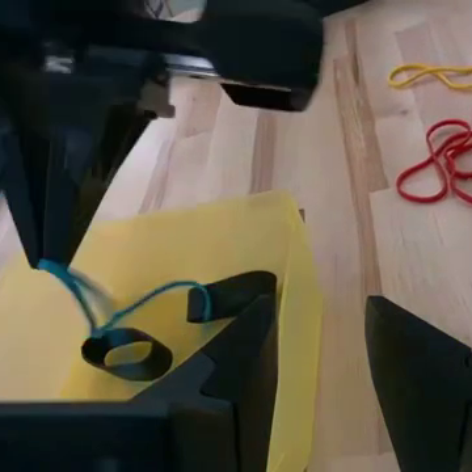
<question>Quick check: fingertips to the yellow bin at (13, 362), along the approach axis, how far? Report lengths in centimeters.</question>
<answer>roughly 10.5 cm</answer>
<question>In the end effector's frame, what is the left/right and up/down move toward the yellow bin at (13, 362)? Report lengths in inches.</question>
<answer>left: 6.5 in, then down: 3.7 in</answer>
